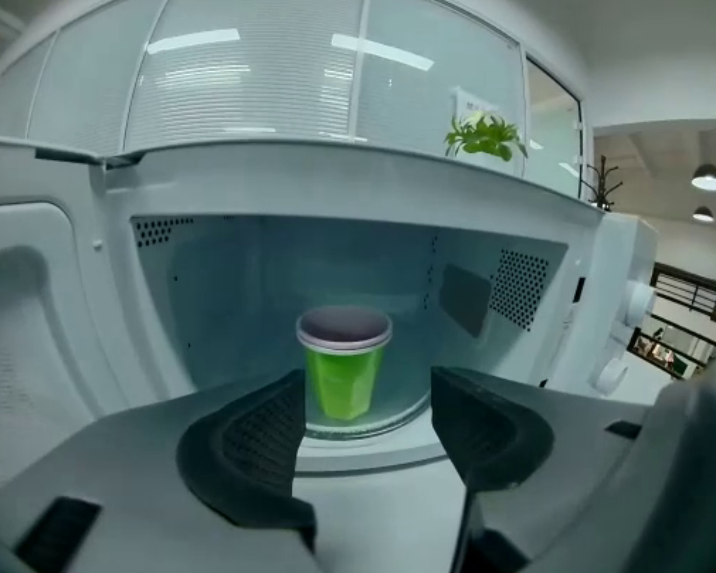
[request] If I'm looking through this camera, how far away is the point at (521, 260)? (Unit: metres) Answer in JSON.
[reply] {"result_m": 0.168}
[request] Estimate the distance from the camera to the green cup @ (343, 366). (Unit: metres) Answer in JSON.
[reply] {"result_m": 0.155}
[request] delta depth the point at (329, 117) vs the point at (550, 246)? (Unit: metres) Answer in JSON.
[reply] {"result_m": 0.648}
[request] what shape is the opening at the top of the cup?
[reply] it's round.
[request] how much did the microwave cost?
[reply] can't tell from the photo
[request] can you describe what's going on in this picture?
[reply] a gripper with two dark fingers is reaching toward an open white microwave with a green cup inside. behind it there are glass partition panels with ceiling lights reflecting in them, and some green leaves show above the microwave. to the right the room opens up, with hanging lamps overhead.
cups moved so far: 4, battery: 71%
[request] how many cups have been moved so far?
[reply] 4 cups
